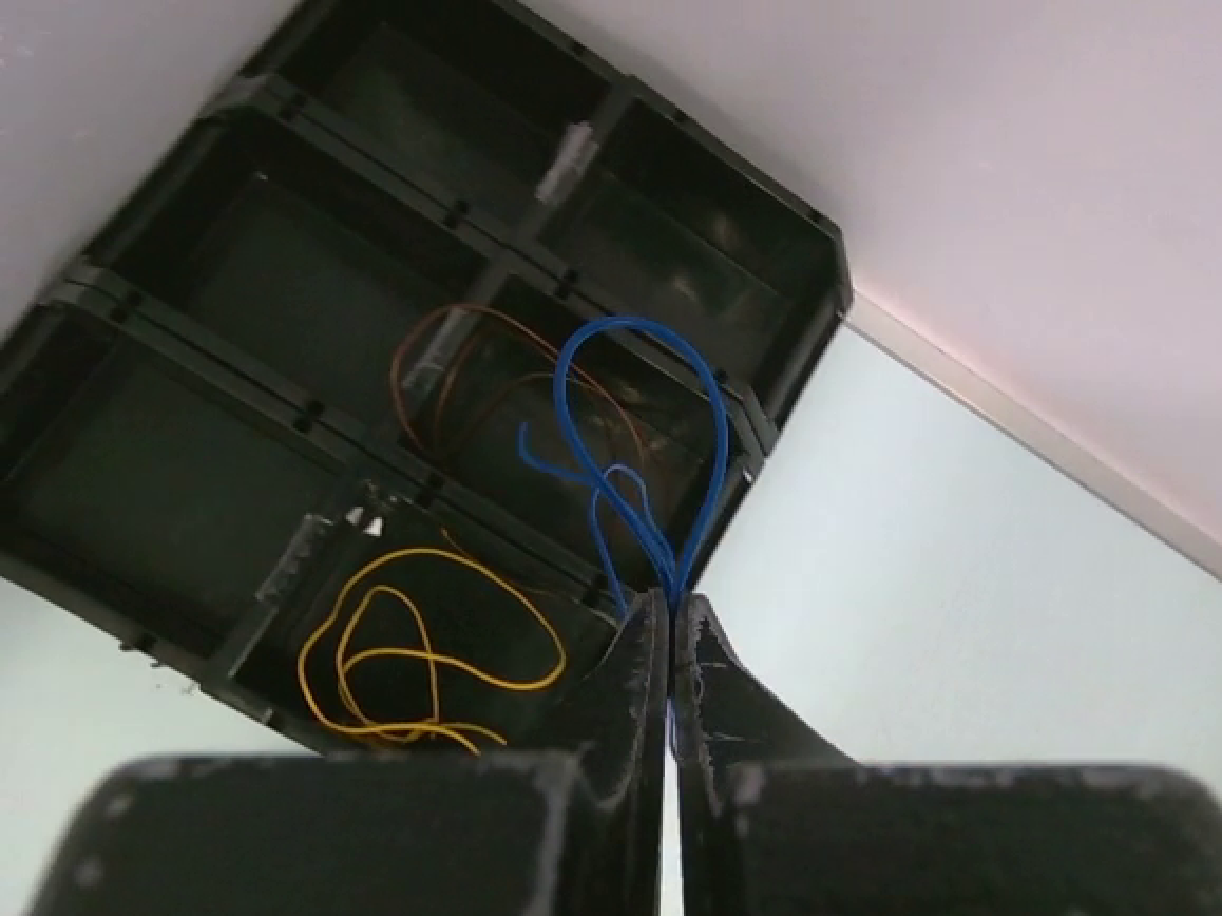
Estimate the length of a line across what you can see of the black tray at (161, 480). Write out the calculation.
Real size ≈ 11.6 cm
Edge pixels: (57, 602), (202, 359)
Apparent size = √((202 − 57)² + (602 − 359)²) = 283 px
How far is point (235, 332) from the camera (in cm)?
44.0
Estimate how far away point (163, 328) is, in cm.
36.1
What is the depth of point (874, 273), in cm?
52.8
